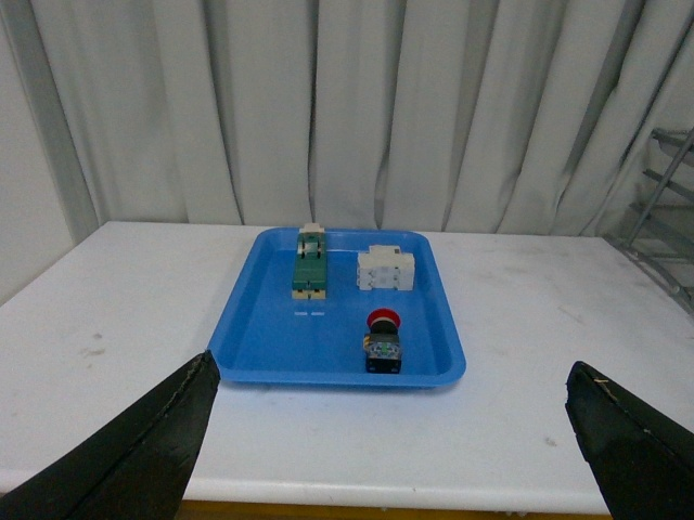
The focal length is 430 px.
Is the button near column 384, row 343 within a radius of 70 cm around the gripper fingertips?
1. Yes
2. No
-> 1
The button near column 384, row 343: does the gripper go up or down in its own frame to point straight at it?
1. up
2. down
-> 2
